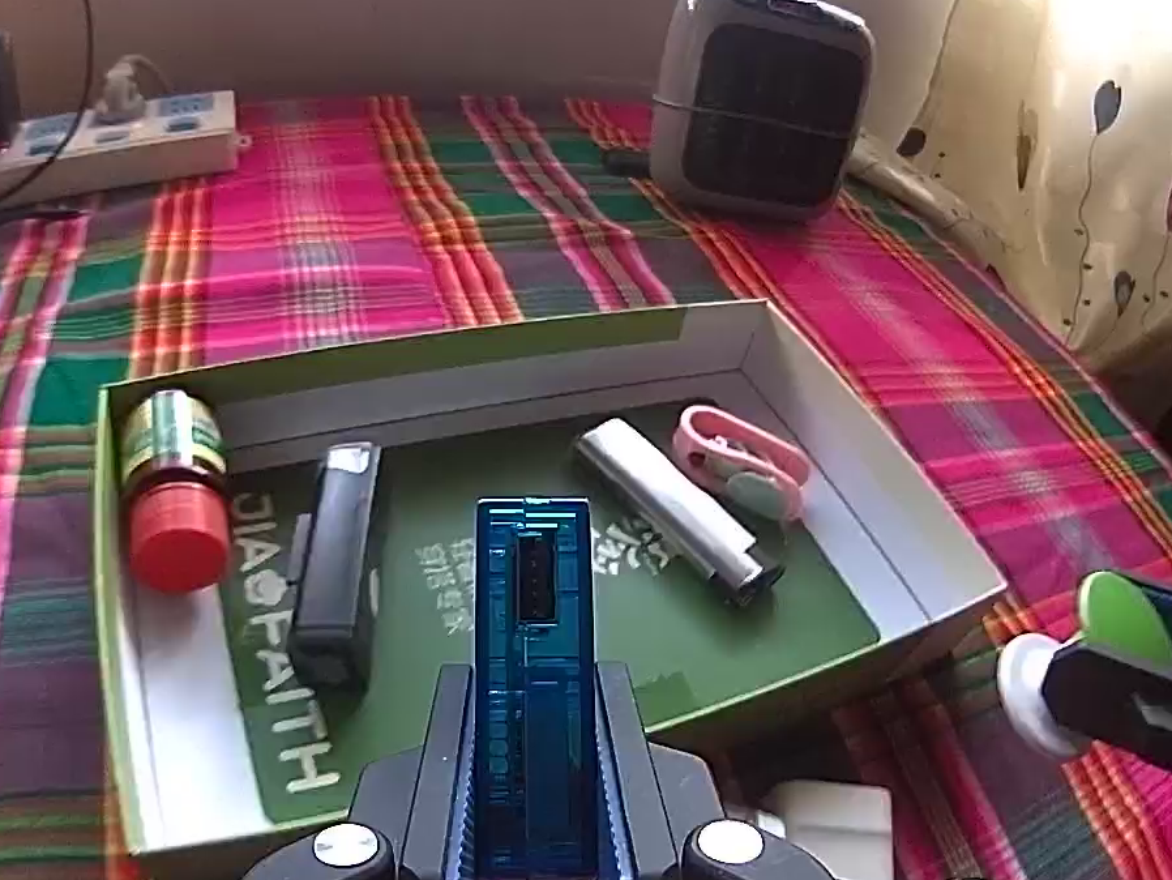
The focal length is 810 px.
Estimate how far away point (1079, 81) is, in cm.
45.4
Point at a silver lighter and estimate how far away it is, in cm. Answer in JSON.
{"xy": [678, 515], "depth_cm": 24.6}
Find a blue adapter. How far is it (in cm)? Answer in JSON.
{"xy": [534, 678], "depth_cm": 10.5}
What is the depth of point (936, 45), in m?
0.56
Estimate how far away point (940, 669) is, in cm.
23.0
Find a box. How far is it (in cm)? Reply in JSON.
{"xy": [867, 430], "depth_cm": 26.0}
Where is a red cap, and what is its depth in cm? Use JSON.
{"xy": [175, 495], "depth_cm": 20.0}
